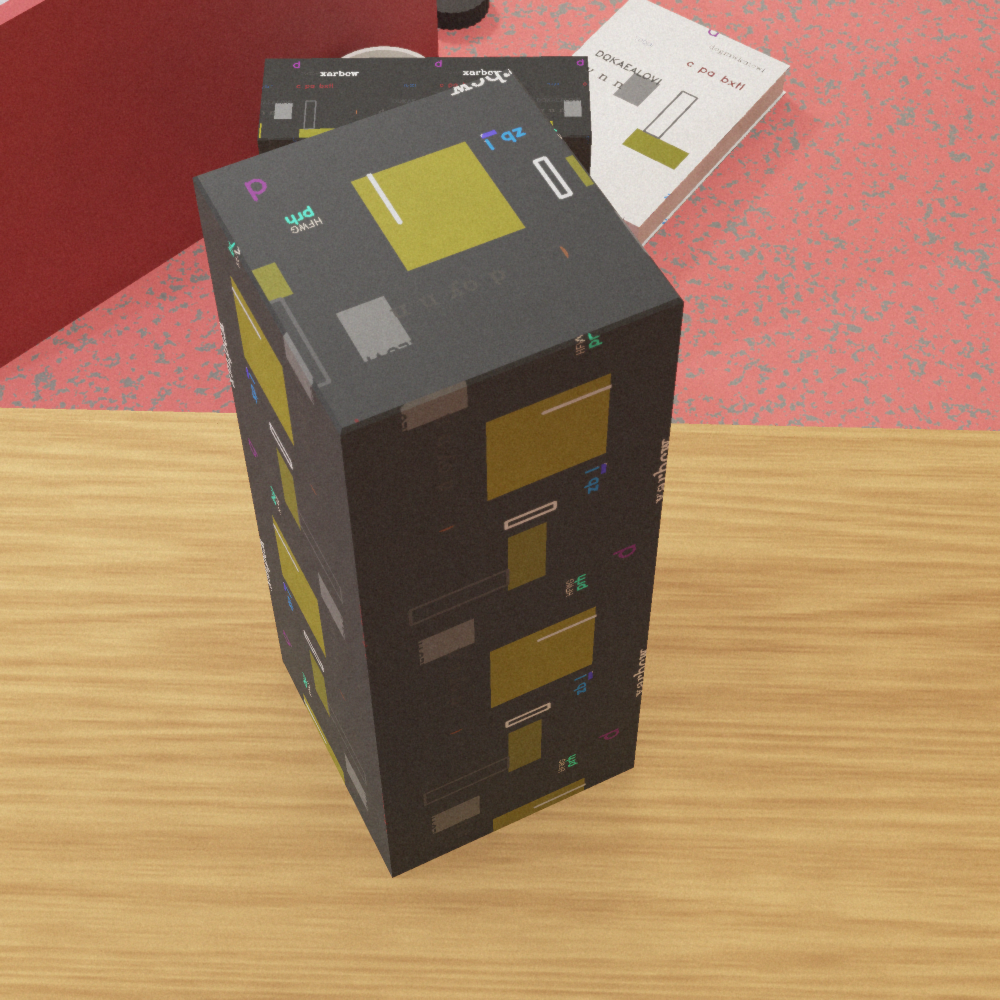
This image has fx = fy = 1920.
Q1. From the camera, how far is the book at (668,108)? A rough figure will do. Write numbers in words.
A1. one thousand two hundred eight millimetres

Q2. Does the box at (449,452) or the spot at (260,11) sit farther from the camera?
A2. the spot at (260,11)

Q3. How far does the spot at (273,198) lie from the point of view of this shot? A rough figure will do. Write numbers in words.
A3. three hundred seventy-three millimetres

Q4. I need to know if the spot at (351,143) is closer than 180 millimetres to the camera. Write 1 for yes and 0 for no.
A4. 0

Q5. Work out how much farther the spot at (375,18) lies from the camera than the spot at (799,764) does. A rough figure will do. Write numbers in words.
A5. six hundred sixty millimetres

